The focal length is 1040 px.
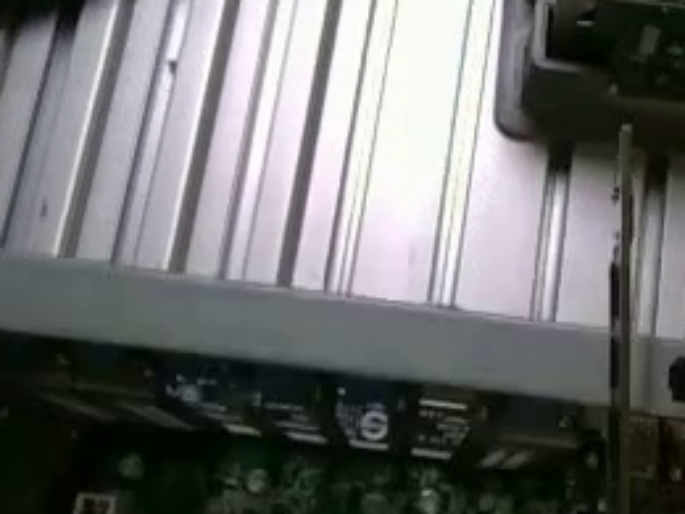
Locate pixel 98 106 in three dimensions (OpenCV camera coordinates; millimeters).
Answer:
(-90, -57, 416)

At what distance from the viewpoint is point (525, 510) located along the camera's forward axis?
0.354 meters

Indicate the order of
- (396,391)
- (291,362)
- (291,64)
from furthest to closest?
(291,64) → (396,391) → (291,362)

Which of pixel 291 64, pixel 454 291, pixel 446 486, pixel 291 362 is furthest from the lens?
pixel 291 64

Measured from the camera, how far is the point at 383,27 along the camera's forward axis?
424 mm

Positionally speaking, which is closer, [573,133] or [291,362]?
[291,362]

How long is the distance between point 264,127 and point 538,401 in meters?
0.220

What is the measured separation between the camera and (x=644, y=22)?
345mm

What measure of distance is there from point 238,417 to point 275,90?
0.154 m

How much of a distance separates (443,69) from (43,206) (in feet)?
0.523

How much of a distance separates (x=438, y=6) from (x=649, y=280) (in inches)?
5.57

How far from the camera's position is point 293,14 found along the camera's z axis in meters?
0.426

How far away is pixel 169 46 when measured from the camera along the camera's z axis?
1.389 ft

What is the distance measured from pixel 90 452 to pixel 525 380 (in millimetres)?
195

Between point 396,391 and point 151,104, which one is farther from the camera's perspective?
point 151,104

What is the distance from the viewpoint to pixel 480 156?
0.407 m

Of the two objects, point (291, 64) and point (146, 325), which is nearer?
point (146, 325)

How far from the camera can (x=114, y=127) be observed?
414mm

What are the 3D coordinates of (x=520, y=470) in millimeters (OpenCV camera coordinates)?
(62, 74, 355)

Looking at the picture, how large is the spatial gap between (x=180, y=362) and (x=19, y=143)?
0.192 metres

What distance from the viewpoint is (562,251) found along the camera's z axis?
39.5cm

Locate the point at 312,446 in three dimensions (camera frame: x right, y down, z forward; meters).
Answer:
(-0.009, 0.065, 0.362)

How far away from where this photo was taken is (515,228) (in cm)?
39.9
